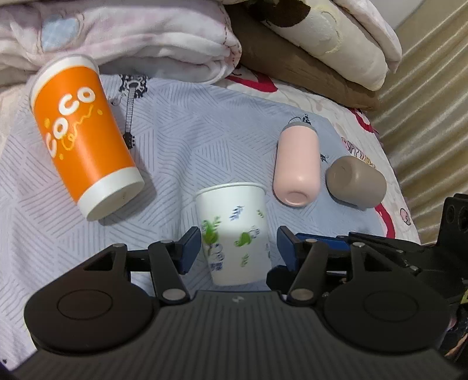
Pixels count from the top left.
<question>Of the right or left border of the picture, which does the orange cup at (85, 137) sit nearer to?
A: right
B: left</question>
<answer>B: left</answer>
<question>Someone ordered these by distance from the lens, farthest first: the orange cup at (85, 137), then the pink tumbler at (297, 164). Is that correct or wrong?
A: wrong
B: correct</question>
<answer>A: wrong</answer>
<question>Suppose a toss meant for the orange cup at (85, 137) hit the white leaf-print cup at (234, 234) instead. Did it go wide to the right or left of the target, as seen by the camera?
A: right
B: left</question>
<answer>A: right</answer>
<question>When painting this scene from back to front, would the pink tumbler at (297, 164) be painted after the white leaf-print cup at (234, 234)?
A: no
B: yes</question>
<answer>A: no</answer>
